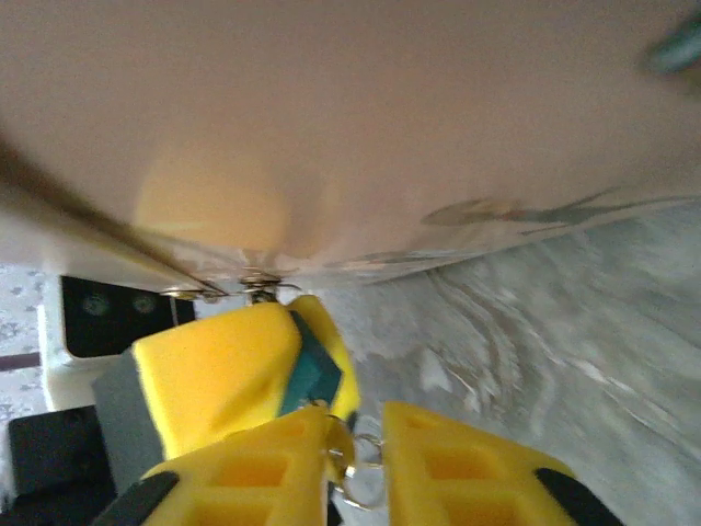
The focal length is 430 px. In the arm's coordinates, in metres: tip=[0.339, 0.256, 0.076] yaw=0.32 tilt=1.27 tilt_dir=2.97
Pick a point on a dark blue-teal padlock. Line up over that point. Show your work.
Dark blue-teal padlock: pixel (315, 367)
Spot straight below the gripper: (567, 395)
Gap right in the picture ≈ -0.008 m
Gap up in the picture ≈ 0.012 m
Picture right, in the arm's axes = (cos(yaw), sin(yaw)) = (cos(0.32), sin(0.32)) = (0.949, 0.315)
Picture up, in the arm's axes = (-sin(yaw), cos(yaw)) = (-0.315, 0.949)
Move = gap right × picture right + gap up × picture up = -0.008 × (0.949, 0.315) + 0.012 × (-0.315, 0.949) = (-0.011, 0.009) m
New position = tip + move = (0.339, 0.256) + (-0.011, 0.009) = (0.328, 0.265) m
Distance to move = √((-0.011)² + 0.009²) = 0.014 m
Already lined up (within 0.02 m)? 0.014 < 0.02, so yes
